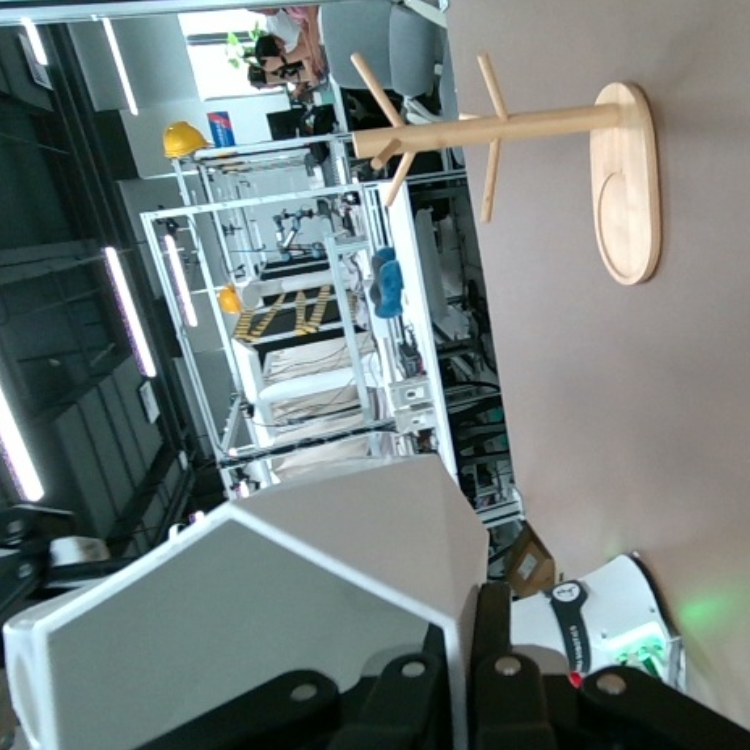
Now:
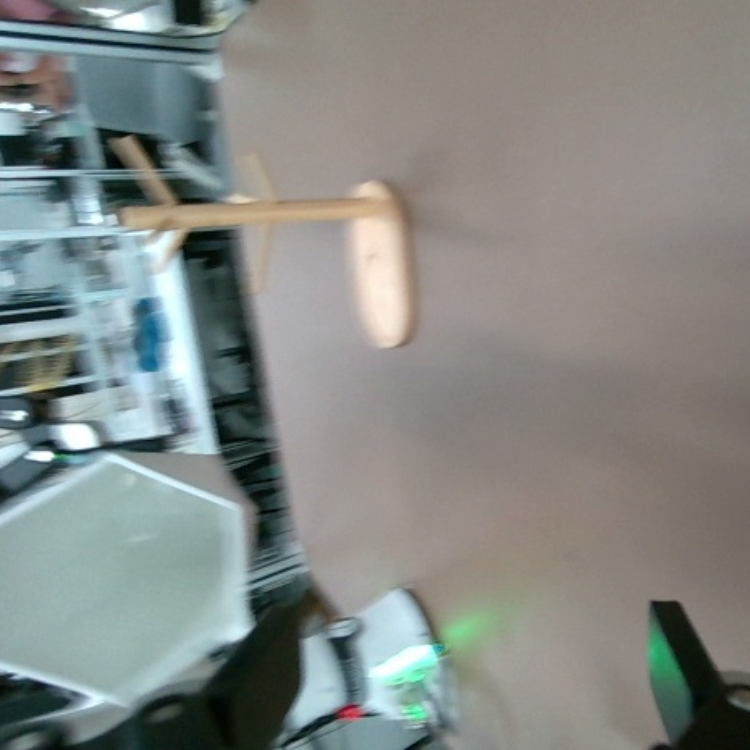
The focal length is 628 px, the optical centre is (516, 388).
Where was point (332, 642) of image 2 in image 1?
[553, 606]
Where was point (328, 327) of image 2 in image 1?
[555, 266]
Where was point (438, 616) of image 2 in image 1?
[669, 592]
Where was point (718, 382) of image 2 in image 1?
out of view
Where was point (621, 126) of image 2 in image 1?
out of view
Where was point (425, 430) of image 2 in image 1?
[667, 383]
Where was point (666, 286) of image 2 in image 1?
out of view
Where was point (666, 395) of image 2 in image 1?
out of view
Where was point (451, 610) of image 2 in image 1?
[686, 590]
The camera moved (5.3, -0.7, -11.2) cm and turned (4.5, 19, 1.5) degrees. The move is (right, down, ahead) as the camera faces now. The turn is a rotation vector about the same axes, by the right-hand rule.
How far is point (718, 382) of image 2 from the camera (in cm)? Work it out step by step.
Match in image 1: out of view, so can't triangulate
Depth by eye ≈ 45.0 cm
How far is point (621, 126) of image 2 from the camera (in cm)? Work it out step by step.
Match in image 1: out of view, so can't triangulate
Depth by eye ≈ 47.0 cm
